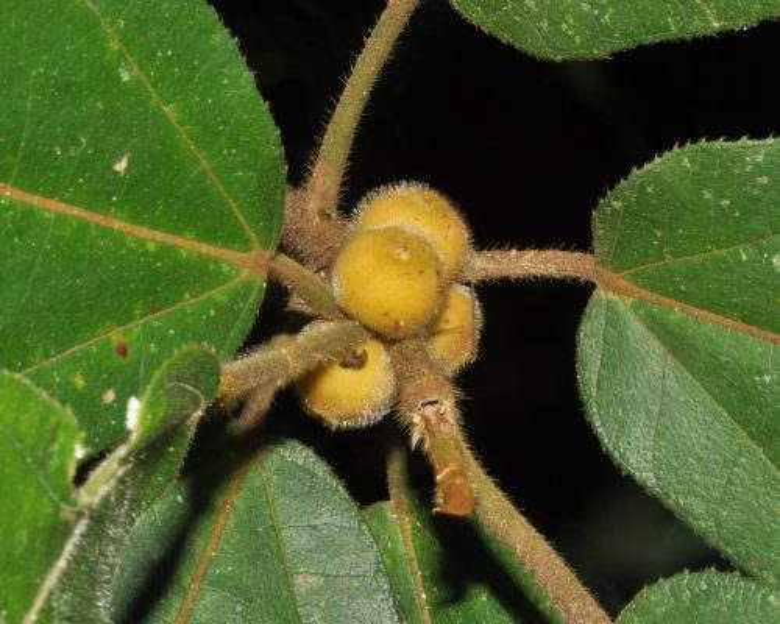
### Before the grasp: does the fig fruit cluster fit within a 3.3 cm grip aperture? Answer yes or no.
Yes

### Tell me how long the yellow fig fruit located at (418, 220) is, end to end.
1.3 cm

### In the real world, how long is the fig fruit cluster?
2.8 cm

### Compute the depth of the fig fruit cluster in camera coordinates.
24.5 cm

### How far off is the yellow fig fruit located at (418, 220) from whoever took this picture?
25.6 cm

